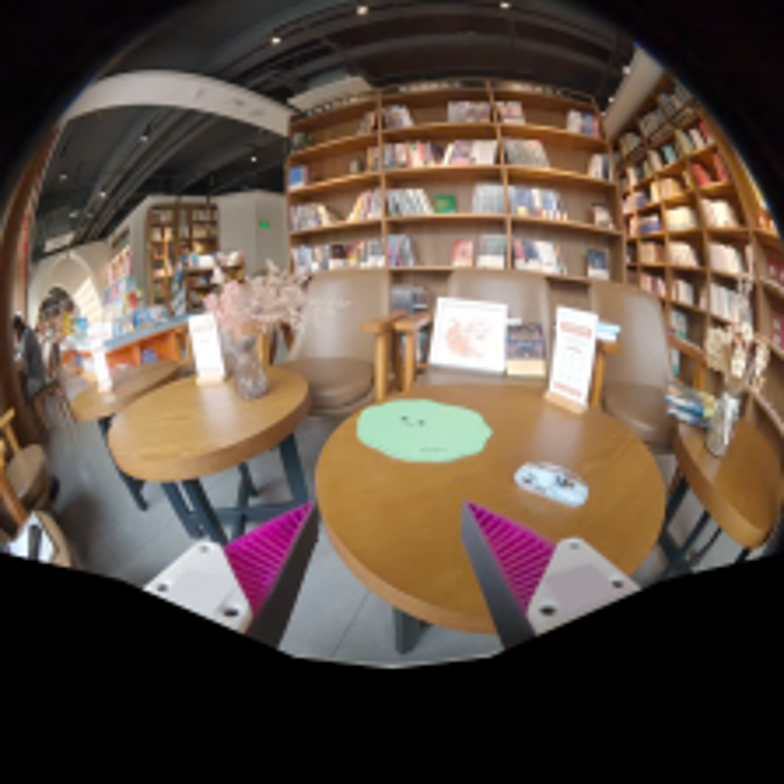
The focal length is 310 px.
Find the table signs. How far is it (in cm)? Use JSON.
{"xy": [470, 337], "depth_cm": 119.9}
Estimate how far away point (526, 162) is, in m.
1.47
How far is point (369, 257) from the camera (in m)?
2.21
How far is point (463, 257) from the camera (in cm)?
215.0
